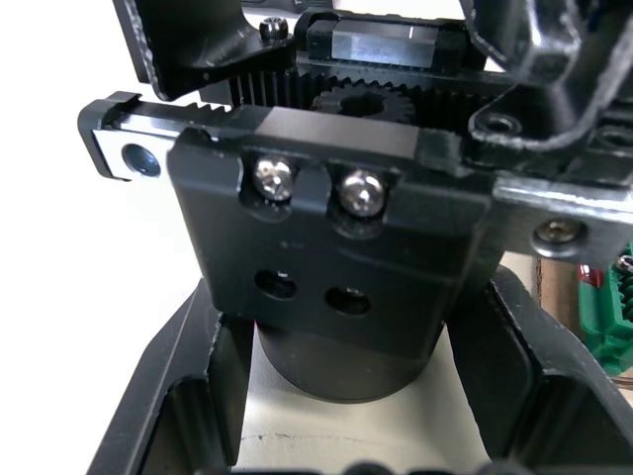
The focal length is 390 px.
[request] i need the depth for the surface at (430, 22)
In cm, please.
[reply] 6.7 centimeters
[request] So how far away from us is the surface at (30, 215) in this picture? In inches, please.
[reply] 5.0 inches
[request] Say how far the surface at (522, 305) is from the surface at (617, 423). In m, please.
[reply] 0.020 meters
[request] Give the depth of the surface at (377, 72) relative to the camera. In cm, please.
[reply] 6.7 centimeters
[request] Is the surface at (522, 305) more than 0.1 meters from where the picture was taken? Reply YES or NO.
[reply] NO
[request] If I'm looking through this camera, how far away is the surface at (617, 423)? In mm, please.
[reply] 52 millimeters
